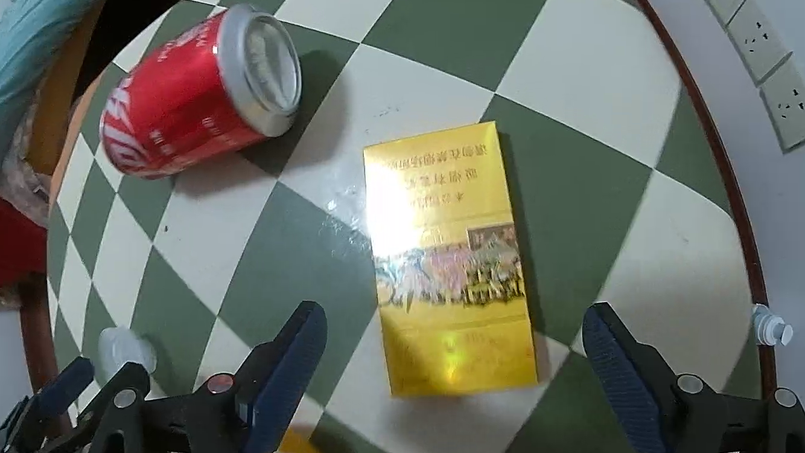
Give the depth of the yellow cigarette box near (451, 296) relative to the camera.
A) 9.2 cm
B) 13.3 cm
B) 13.3 cm
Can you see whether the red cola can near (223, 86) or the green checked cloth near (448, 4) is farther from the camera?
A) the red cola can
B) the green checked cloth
B) the green checked cloth
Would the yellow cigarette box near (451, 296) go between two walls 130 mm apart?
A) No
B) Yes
B) Yes
